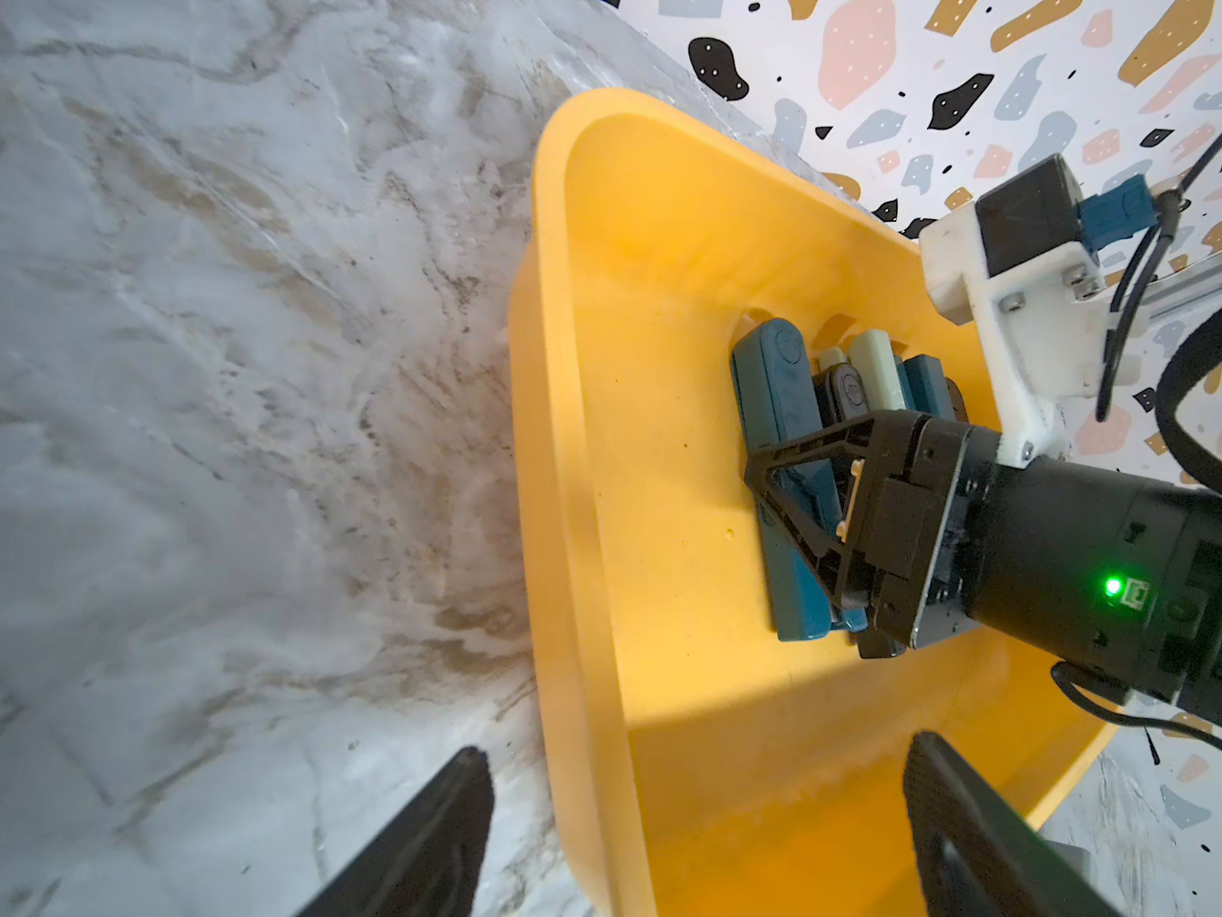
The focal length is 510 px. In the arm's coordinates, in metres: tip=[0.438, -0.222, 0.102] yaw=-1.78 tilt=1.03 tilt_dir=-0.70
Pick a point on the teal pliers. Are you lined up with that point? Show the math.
Teal pliers: at (787, 392)
Where the gripper would land if lowered straight down: (643, 760)
Gap right in the picture ~ 0.100 m
Gap up in the picture ~ 0.136 m
Picture right, in the arm's axes = (cos(yaw), sin(yaw)) = (cos(-1.78), sin(-1.78)) = (-0.208, -0.978)
Picture up, in the arm's axes = (-sin(yaw), cos(yaw)) = (0.978, -0.208)
Move = gap right * picture right + gap up * picture up = 0.100 * (-0.208, -0.978) + 0.136 * (0.978, -0.208) = (0.112, -0.126) m
Target = tip + move = (0.438, -0.222) + (0.112, -0.126) = (0.550, -0.348) m
Length of the move = sqrt(0.112**2 + (-0.126)**2) = 0.169 m
Lined up (within 0.02 m)? 0.169 >= 0.02, so no
